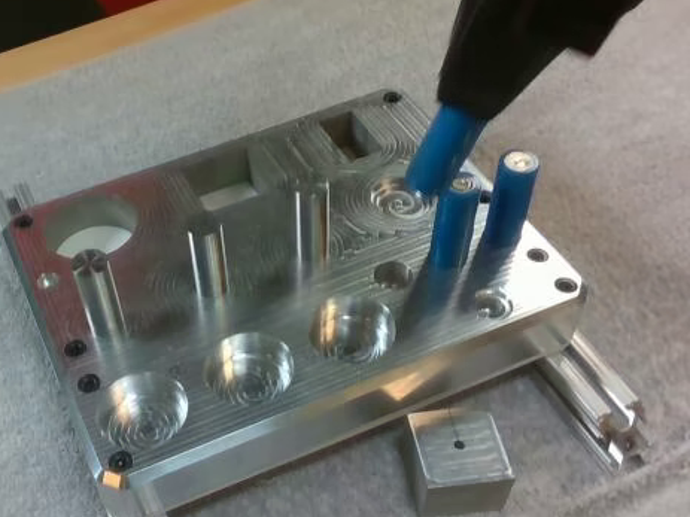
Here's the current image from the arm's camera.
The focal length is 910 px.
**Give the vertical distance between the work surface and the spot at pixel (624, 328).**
0.0 inches

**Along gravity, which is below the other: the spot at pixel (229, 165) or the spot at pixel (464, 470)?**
the spot at pixel (464, 470)

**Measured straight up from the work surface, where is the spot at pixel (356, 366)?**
2.2 inches

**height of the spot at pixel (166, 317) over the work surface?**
2.3 inches

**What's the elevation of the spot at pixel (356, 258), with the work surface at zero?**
2.3 inches

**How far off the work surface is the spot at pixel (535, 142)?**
0.0 inches

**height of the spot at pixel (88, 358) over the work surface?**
2.3 inches

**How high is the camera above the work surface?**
15.2 inches

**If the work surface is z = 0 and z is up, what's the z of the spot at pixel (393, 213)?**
2.3 inches

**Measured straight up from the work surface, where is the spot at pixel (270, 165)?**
2.2 inches

